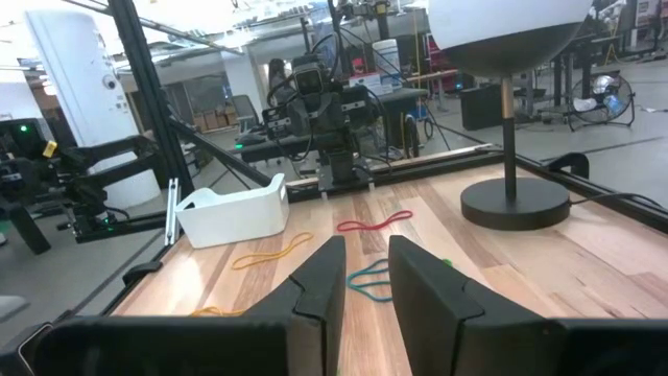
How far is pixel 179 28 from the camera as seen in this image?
13.485 feet

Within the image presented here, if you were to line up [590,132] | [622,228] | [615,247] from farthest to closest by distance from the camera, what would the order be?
[590,132] → [622,228] → [615,247]

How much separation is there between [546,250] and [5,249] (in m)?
4.87

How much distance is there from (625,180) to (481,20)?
282.8 centimetres

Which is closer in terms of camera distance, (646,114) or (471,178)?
(471,178)

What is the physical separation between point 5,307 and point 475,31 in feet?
3.37

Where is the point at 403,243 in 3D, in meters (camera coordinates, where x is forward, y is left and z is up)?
(0.097, -0.019, -0.015)

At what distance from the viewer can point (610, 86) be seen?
151.38 inches

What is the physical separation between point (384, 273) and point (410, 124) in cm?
137.4

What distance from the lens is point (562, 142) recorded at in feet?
11.71

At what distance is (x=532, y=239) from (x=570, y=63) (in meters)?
5.05

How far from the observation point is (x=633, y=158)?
2825 millimetres

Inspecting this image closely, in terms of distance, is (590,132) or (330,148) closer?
(330,148)

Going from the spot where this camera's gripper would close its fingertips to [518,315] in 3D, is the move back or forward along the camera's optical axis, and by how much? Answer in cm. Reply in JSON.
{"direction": "back", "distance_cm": 5.0}

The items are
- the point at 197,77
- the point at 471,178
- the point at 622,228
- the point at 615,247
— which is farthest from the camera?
the point at 197,77

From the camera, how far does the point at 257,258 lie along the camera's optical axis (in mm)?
547

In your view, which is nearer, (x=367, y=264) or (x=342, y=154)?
(x=367, y=264)

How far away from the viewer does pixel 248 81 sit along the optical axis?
14.553ft

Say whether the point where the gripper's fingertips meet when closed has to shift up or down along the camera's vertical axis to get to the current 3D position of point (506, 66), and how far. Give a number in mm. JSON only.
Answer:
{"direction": "up", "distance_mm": 180}

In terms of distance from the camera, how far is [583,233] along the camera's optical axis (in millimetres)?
436

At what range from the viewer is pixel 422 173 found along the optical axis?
0.77m

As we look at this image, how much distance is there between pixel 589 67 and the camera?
13.924 ft

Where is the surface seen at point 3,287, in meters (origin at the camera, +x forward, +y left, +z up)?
(2.578, 2.546, -0.744)

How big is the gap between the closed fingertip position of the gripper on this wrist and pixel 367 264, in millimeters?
368

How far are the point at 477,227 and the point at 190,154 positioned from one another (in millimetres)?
632

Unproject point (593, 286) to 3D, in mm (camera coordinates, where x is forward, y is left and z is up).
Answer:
(343, -264, -98)

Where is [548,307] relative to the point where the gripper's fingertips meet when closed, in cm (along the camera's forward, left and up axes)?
(22.0, -19.8, -9.6)
